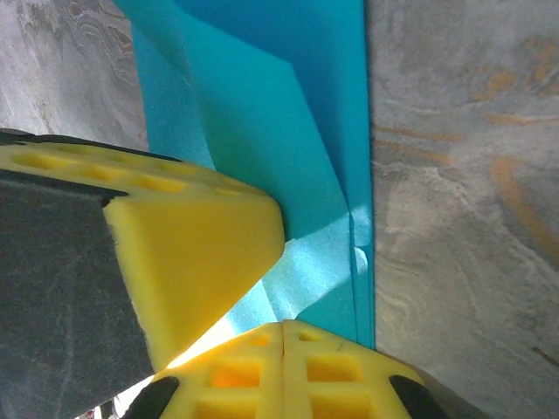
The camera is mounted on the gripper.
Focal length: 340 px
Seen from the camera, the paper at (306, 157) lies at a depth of 74 millimetres.
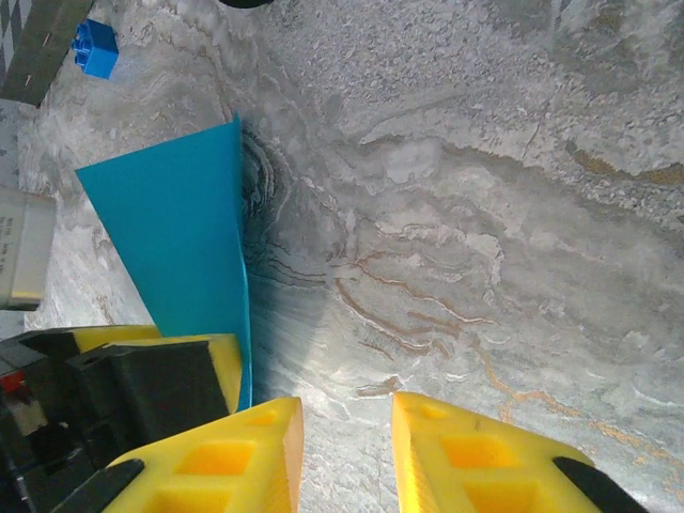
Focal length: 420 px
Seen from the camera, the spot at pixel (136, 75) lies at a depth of 324 millimetres.
